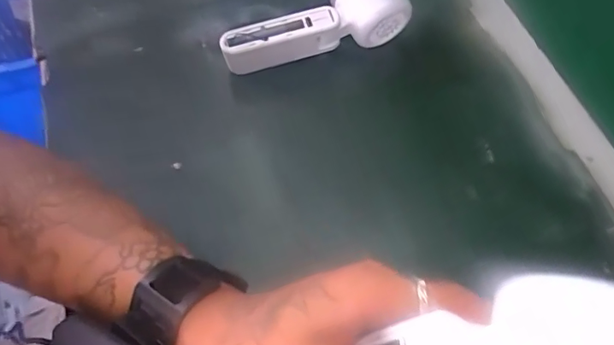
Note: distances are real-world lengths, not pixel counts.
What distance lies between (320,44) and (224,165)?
133mm

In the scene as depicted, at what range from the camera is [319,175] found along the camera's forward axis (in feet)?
1.374

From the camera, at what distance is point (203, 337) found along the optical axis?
25.9cm

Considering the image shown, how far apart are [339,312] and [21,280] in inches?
8.45

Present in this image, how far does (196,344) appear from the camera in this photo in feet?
0.851

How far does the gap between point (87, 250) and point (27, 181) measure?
64 mm

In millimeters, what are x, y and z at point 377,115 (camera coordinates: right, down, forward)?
(63, -51, 431)

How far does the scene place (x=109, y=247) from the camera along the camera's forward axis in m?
0.292

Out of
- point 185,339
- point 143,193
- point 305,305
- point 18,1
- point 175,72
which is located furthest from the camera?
point 18,1

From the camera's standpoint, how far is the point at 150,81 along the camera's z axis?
0.432 m

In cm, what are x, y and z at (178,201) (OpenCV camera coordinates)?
(-10.1, 2.2, 39.6)

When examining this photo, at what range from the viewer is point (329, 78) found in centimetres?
43.6

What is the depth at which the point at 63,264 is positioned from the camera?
0.973 ft

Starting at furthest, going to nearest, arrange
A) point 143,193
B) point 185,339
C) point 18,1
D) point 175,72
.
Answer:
1. point 18,1
2. point 175,72
3. point 143,193
4. point 185,339

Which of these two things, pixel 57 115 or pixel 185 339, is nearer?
pixel 185 339

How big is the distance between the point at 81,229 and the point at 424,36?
32.7 cm

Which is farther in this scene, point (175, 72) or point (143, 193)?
point (175, 72)

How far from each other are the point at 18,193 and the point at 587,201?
1.328 ft

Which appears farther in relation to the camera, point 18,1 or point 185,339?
point 18,1

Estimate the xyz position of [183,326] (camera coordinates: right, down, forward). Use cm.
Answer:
(-6.4, 8.1, 26.3)

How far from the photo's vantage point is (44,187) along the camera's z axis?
0.314 m

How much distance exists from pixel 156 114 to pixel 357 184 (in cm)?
17.7

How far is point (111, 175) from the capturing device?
39.5cm
